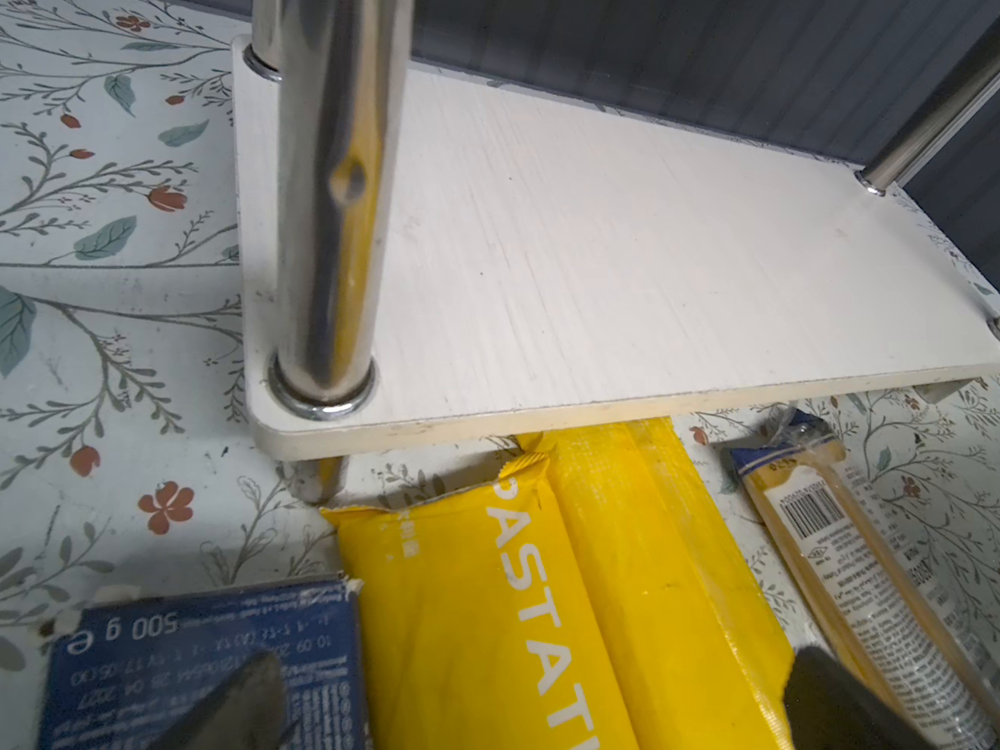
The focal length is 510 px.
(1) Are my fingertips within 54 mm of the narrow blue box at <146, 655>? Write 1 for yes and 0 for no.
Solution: 0
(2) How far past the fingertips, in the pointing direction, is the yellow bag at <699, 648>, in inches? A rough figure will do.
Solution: 3 in
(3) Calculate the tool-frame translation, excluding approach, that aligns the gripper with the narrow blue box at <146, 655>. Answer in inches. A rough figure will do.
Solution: 4 in left / 1 in down
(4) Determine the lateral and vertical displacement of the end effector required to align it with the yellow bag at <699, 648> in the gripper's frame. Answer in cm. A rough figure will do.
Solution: 6 cm right / 8 cm down
